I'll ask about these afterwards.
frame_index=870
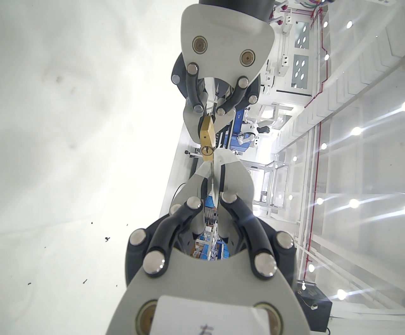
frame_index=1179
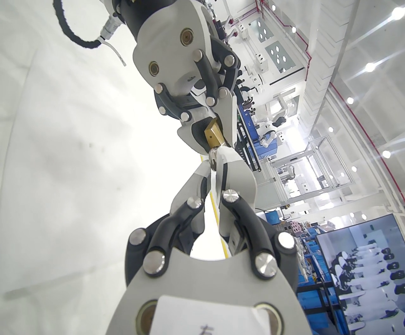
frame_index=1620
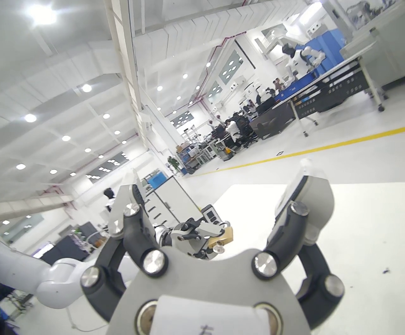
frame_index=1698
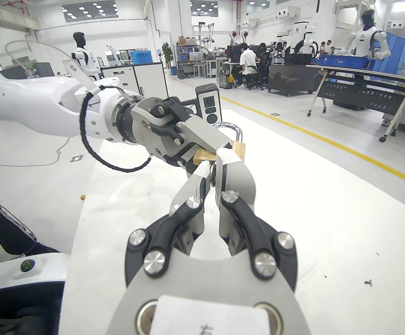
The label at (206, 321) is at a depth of 4.0 centimeters.
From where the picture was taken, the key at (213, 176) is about 12.1 centimeters away.
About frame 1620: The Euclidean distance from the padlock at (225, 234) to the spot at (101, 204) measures 678.0 centimeters.
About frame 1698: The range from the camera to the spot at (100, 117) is 19.8 centimeters.
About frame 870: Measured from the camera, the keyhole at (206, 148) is 14.5 centimeters away.
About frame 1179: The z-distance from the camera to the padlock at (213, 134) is 12.7 centimeters.
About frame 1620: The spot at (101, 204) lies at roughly 549.0 centimeters from the camera.
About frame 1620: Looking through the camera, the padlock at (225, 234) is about 25.2 centimeters away.
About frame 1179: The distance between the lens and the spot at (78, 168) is 18.8 centimeters.
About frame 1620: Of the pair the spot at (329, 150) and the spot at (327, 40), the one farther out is the spot at (327, 40).
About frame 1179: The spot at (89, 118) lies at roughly 22.7 centimeters from the camera.
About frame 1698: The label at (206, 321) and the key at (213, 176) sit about 8.8 centimeters from each other.
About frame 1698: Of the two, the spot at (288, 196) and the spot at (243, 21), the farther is the spot at (243, 21).
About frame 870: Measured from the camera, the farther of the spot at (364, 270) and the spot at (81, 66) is the spot at (364, 270).
